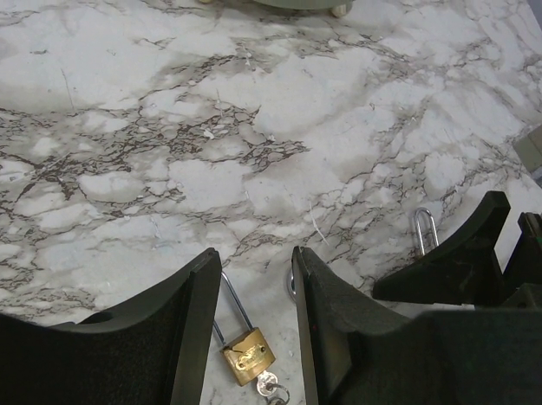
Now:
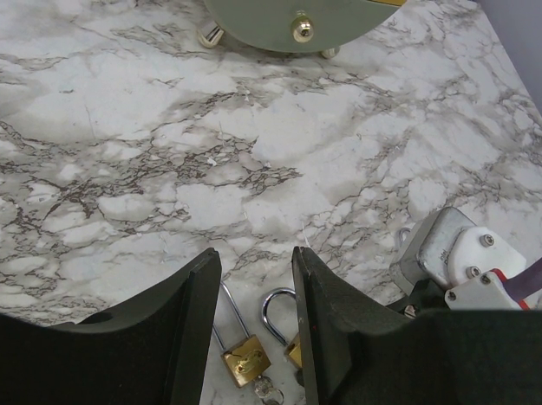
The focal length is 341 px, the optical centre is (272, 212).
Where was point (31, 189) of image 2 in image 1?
[0, 167]
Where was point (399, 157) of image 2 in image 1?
[415, 129]
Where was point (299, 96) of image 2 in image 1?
[306, 60]
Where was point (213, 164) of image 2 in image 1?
[210, 138]
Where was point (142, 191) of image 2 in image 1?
[130, 168]
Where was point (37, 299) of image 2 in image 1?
[11, 293]
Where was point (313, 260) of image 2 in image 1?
on the gripper
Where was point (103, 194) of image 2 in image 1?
[85, 172]
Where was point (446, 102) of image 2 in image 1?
[466, 68]
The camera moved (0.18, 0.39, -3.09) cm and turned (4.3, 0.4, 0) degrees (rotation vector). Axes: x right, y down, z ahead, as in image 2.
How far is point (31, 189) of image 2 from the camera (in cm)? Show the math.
Match in image 1: (0, 167)
Lens distortion: small
Without the rotation = (0, 167) rotated by (-4.3, -0.4, 0) degrees = (-2, 193)
Parallax in x = -2 - 31 = -33 px
Pixels from centre = -2 - 272 = -274 px
Depth = (focal length · move right - pixels from centre · move ahead) / parallax = (341 · 0.18 - (-274) · (-3.09)) / (-33) = (61.38 - 846.66) / (-33) = -785.28 / (-33) = 23.8 cm
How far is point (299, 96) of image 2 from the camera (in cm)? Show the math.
Match in image 1: (306, 60)
Lens distortion: small
Without the rotation = (306, 60) rotated by (-4.3, -0.4, 0) degrees = (303, 90)
Parallax in y = 90 - 96 = -6 px, too small to triangulate
Depth by eye ≈ 37.9 cm
